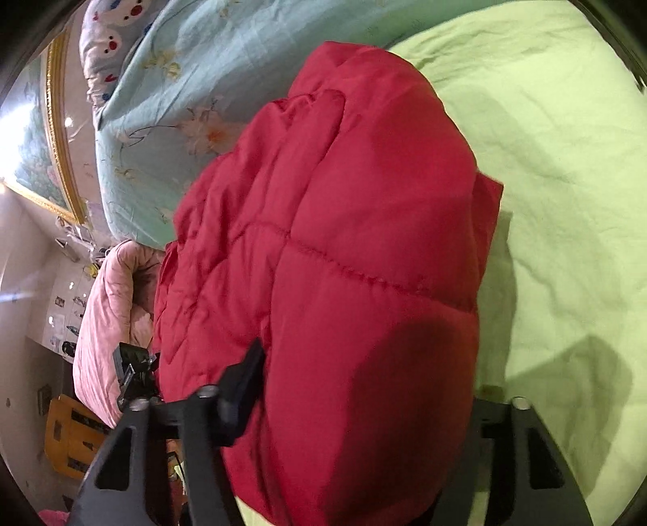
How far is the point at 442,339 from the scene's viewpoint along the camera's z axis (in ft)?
0.201

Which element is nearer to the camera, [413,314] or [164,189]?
[413,314]

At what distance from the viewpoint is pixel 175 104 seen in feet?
0.698

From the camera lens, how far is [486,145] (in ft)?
0.358

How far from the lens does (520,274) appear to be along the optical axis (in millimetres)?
88

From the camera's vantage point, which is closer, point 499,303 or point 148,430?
point 148,430

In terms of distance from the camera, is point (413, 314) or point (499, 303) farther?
point (499, 303)

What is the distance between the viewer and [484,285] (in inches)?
4.00

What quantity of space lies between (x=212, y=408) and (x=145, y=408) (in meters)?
0.028

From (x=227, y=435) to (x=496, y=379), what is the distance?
108 millimetres

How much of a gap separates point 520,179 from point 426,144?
0.069 metres

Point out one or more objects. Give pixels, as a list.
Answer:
- red jacket [364,283]

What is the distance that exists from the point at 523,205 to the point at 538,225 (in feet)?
0.043

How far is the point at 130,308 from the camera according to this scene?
598 mm

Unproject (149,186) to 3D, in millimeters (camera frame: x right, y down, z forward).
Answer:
(-348, -177, 372)

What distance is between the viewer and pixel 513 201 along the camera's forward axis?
0.094m

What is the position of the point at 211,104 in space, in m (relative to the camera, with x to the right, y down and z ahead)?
(-0.139, -0.206, 0.221)

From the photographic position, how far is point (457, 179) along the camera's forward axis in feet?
0.218
